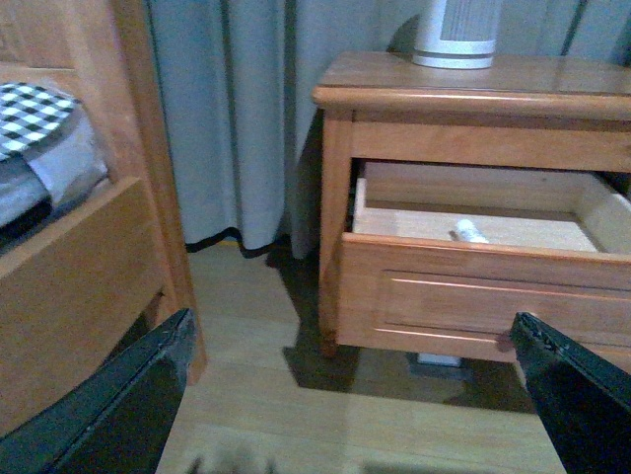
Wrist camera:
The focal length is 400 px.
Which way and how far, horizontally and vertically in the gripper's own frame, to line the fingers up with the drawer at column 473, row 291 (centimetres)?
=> 15.2 cm right, 17.2 cm down.
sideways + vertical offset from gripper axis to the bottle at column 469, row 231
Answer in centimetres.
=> 19.0 cm right, 17.0 cm down.
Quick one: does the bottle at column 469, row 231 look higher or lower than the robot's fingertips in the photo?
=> Higher.
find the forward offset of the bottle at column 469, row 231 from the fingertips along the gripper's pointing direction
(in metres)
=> Around 0.366 m.
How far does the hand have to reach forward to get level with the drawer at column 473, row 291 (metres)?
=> Around 0.241 m.
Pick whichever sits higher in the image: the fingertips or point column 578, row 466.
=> The fingertips.
